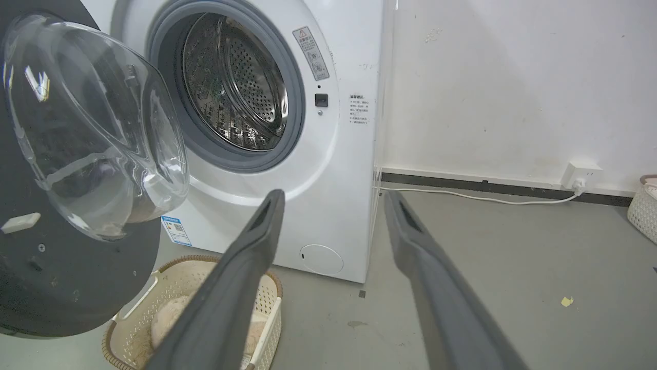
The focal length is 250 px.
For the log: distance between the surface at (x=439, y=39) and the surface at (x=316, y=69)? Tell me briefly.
That's roughly 22.6 inches.
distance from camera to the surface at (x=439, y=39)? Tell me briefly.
30.4 inches, roughly.
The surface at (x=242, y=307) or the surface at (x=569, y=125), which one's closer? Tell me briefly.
The surface at (x=242, y=307) is closer.
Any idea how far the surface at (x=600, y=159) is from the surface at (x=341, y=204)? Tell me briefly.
Around 37.6 inches.
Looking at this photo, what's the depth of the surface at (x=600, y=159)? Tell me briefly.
Roughly 32.1 inches.
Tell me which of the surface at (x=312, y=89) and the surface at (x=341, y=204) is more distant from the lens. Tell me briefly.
The surface at (x=341, y=204), I'd say.
